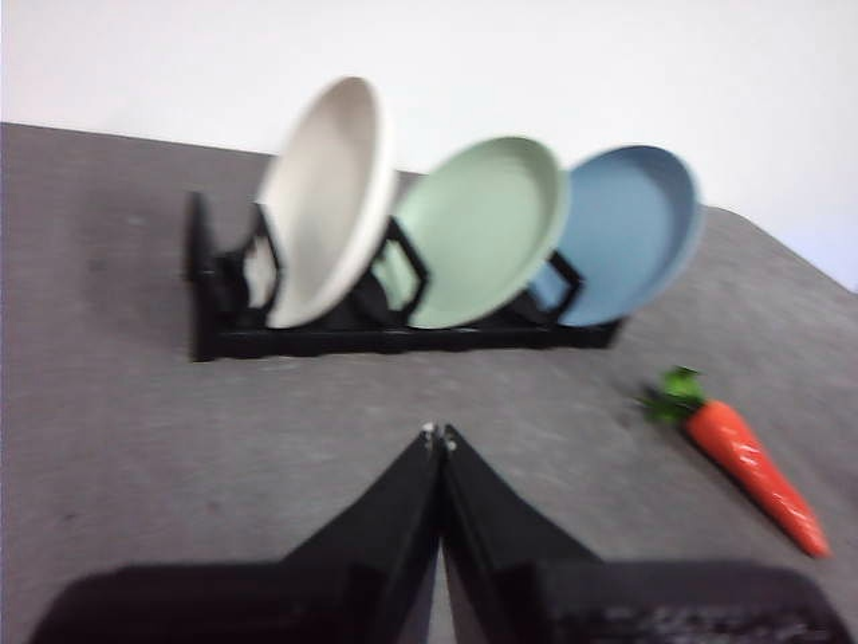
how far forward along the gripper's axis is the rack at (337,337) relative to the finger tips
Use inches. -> 13.1
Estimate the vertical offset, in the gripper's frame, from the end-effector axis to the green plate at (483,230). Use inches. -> down 1.7
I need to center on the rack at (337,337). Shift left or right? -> left
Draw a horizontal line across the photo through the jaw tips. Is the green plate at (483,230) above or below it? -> above
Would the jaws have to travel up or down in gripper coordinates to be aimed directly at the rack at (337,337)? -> down
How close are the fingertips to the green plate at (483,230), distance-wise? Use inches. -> 17.5
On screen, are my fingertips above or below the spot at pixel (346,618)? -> above
